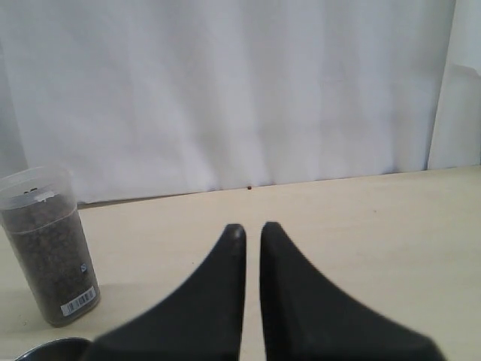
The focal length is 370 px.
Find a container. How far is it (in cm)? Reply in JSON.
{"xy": [39, 214], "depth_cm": 37.9}
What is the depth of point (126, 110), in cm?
66.2
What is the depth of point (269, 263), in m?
0.09
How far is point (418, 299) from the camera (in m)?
0.41
